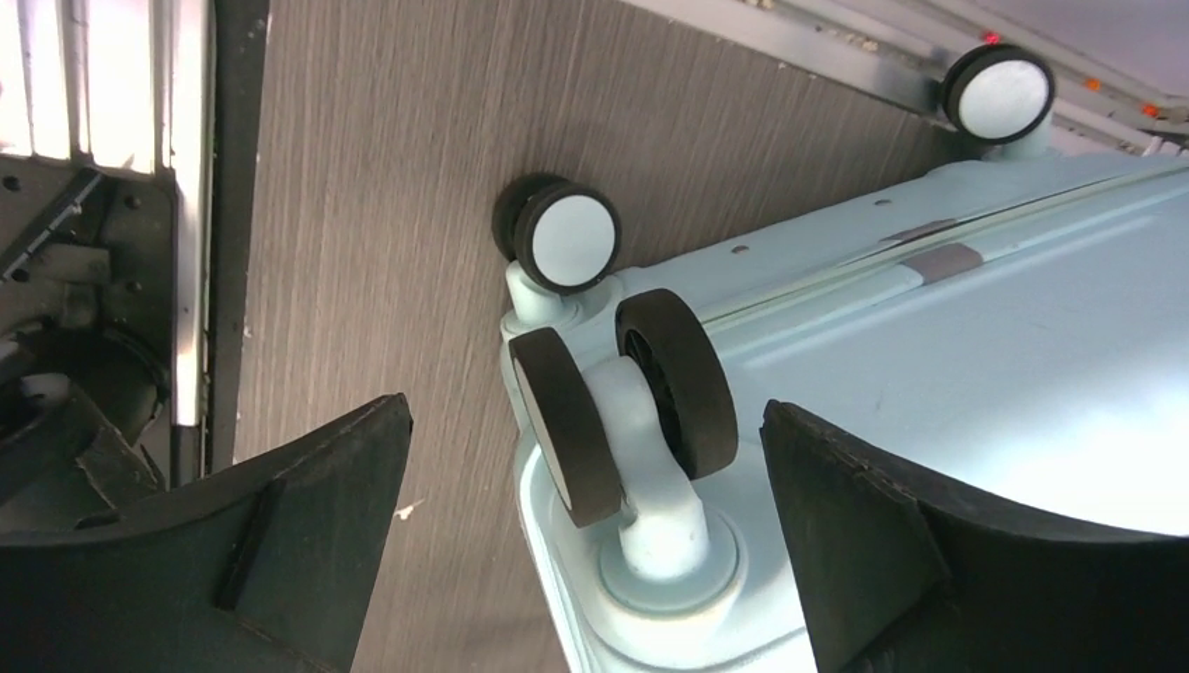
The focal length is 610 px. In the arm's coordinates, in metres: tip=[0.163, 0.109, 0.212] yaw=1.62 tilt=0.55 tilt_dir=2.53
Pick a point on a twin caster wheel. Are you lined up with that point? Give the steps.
Twin caster wheel: at (575, 400)
Where the gripper would land: (565, 389)
Offset right in the picture ≈ 0.002 m
Offset up in the picture ≈ -0.002 m
Picture right, in the arm's axes = (cos(yaw), sin(yaw)) = (cos(1.62), sin(1.62)) = (-0.049, 0.999)
Picture up, in the arm's axes = (-sin(yaw), cos(yaw)) = (-0.999, -0.049)
Move = offset right * picture right + offset up * picture up = 0.002 * (-0.049, 0.999) + (-0.002) * (-0.999, -0.049) = (0.002, 0.002) m
Target = tip + move = (0.163, 0.109) + (0.002, 0.002) = (0.165, 0.111) m
Distance to move = sqrt(0.002^2 + 0.002^2) = 0.003 m
Lined up (within 0.02 m)? 0.003 < 0.02, so yes
